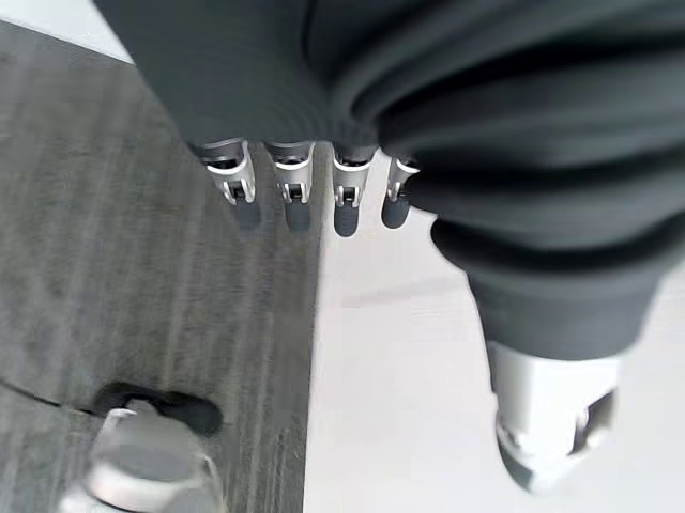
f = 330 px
1. Camera distance of point (197, 445)?
[A] 0.143 meters
[B] 0.271 meters
[C] 0.075 meters
B
2. Camera distance of point (285, 486)?
[A] 0.412 meters
[B] 0.607 meters
[C] 0.892 meters
[D] 1.313 meters
B
3. Camera distance of point (436, 142)?
[A] 0.031 meters
[B] 0.060 meters
B
4. Camera distance of point (263, 289)?
[A] 0.905 meters
[B] 1.296 meters
[C] 0.441 meters
[D] 0.632 meters
D
5. Camera distance of point (356, 277)?
[A] 0.700 meters
[B] 0.208 meters
[C] 0.382 meters
A
6. Camera distance of point (531, 354)?
[A] 0.037 meters
[B] 0.058 meters
[C] 0.024 meters
[D] 0.089 meters
D
